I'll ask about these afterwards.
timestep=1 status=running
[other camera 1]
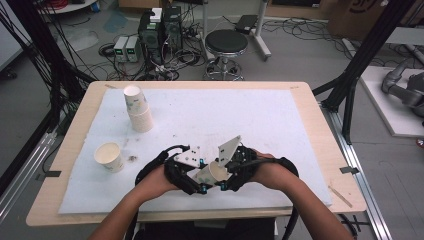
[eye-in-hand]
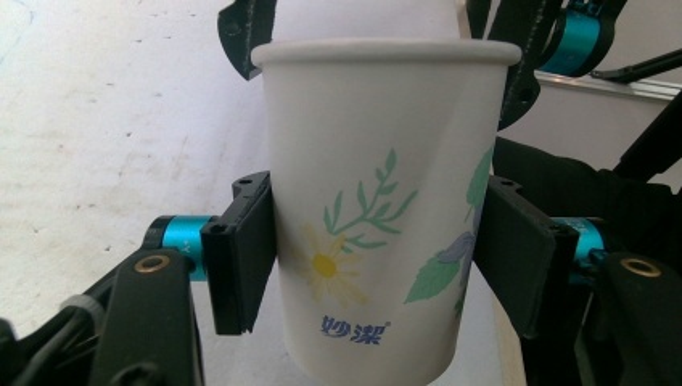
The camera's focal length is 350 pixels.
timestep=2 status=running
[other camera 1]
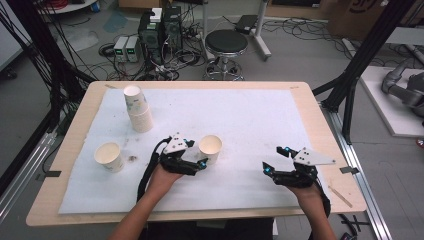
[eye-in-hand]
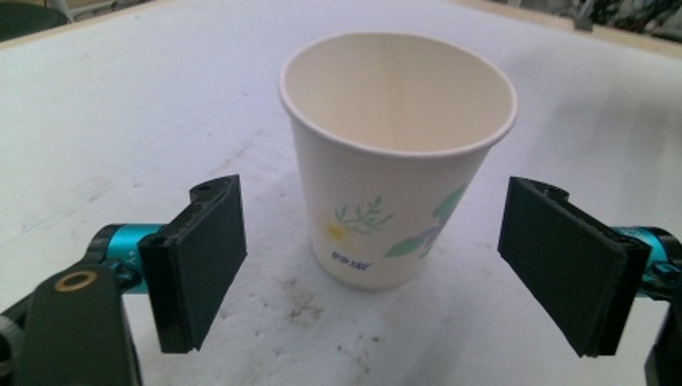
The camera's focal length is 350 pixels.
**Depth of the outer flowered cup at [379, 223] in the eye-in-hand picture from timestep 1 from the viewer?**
about 6.6 centimetres

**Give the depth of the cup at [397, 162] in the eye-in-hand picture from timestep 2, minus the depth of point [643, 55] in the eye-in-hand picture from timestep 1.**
-104.0 centimetres

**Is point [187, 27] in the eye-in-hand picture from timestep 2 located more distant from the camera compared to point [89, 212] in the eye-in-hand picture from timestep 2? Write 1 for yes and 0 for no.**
1

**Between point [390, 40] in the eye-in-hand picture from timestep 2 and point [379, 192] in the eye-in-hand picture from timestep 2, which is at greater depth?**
point [390, 40] in the eye-in-hand picture from timestep 2

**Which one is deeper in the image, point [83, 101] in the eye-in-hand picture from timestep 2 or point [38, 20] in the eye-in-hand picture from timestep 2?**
point [38, 20] in the eye-in-hand picture from timestep 2

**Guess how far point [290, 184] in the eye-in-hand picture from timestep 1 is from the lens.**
about 7.3 centimetres

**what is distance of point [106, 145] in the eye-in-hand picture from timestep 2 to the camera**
about 20.1 centimetres

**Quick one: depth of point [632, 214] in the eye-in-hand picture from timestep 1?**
about 31.6 centimetres

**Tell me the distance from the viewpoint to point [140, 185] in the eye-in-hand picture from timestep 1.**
about 18.3 centimetres

